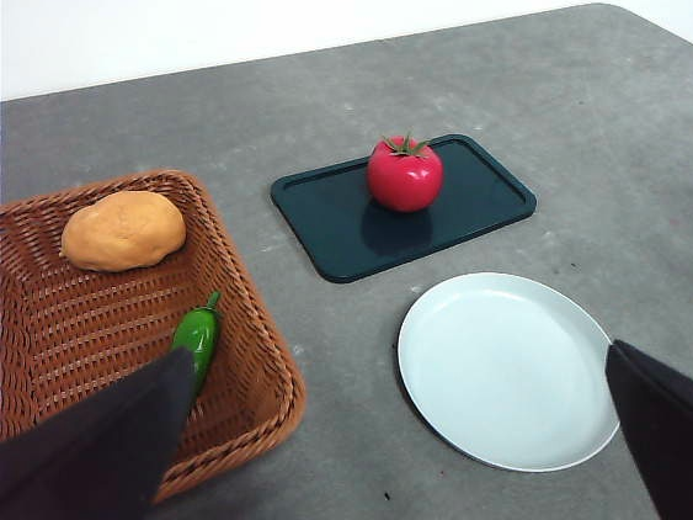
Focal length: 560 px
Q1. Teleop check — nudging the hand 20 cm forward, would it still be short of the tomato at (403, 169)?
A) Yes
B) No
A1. A)

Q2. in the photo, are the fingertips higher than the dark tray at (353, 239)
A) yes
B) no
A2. B)

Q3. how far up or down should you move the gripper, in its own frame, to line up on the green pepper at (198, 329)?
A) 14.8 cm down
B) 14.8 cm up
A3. A)

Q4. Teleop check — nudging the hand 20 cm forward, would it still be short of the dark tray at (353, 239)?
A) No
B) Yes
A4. B)

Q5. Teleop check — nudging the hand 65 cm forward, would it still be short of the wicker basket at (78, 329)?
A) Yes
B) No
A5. B)

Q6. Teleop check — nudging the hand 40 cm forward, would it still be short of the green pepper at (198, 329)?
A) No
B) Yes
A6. A)

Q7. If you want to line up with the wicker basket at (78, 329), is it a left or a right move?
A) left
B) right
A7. A)

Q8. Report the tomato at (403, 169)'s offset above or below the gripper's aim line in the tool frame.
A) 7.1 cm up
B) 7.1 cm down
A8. B)

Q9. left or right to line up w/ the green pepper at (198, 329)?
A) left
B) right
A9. A)

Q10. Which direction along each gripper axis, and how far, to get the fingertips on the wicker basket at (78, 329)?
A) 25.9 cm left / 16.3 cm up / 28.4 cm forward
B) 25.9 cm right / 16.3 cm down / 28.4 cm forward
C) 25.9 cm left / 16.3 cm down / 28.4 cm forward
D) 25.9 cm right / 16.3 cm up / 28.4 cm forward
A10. C)

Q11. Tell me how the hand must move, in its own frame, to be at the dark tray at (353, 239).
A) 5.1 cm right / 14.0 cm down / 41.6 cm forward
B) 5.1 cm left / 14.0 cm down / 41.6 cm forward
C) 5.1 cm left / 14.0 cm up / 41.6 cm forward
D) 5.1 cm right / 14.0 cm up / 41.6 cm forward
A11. B)

